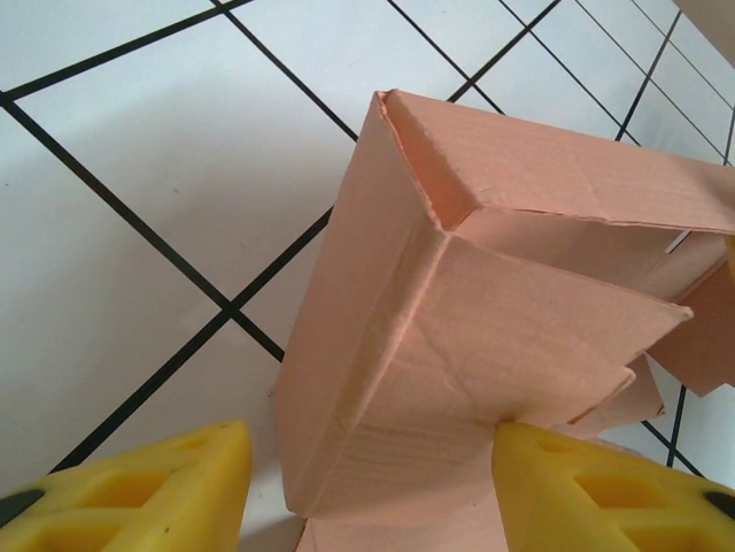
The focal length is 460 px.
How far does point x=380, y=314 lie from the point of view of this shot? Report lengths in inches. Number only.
2.8

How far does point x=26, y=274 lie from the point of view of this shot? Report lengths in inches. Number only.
5.2

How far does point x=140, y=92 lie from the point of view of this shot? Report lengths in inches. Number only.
6.7

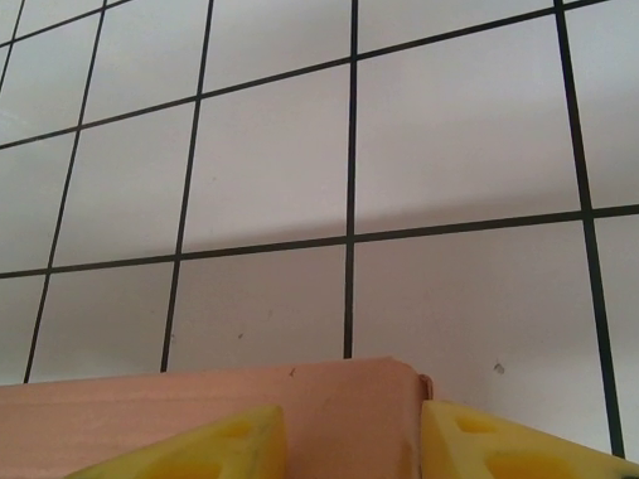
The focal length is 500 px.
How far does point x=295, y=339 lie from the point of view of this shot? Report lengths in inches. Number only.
8.9

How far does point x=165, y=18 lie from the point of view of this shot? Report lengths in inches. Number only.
13.4

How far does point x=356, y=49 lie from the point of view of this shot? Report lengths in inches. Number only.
10.4

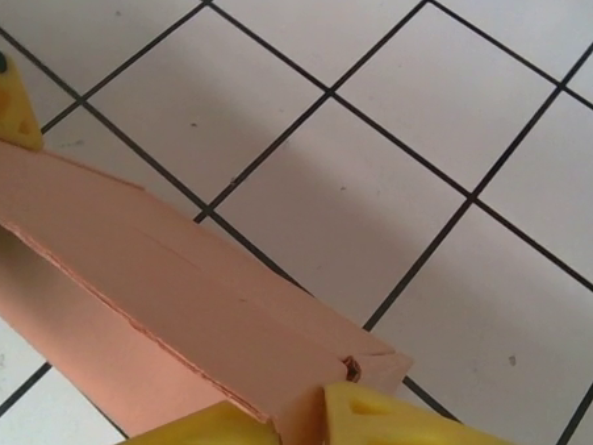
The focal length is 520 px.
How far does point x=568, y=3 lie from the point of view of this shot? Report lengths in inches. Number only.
13.3

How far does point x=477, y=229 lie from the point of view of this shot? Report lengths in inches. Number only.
10.8

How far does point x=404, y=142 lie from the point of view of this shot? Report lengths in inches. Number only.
11.5

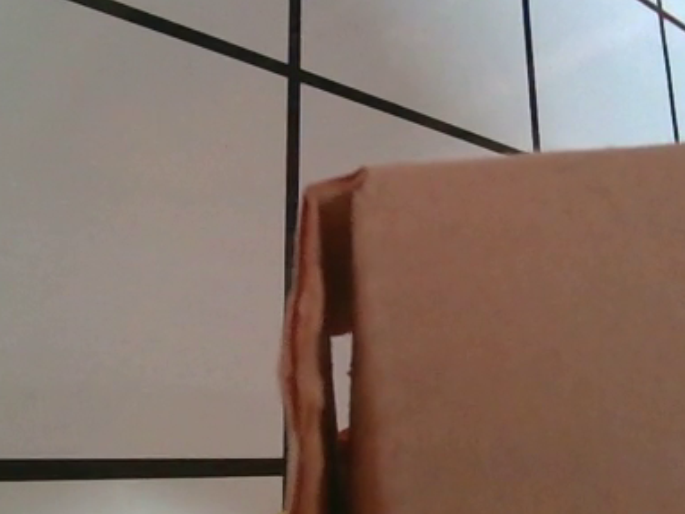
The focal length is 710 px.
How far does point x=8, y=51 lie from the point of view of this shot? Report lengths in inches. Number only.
5.7

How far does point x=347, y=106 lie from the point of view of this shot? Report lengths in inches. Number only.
7.8

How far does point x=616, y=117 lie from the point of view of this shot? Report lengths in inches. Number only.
11.2

